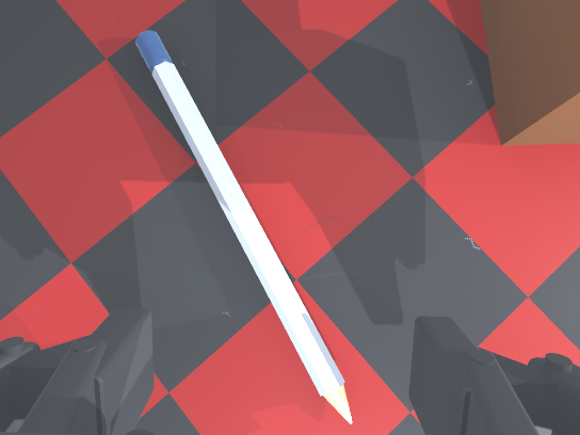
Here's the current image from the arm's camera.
Ranking the spot at [141, 47] and the block at [551, 41] by distance from the camera, which comes out farther?

The spot at [141, 47].

If you measured straight from the pencil at [245, 225] to the block at [551, 41] with a ruler, what would you get?

Approx. 9.5 centimetres.

Camera-to-pencil at [245, 225] range?

Approx. 12.7 centimetres.

Where along the depth axis is the spot at [409, 430], counting from the camera?

Approx. 12.5 centimetres.

How far is the spot at [166, 27] from where the picture was taken?

Approx. 14.6 centimetres.

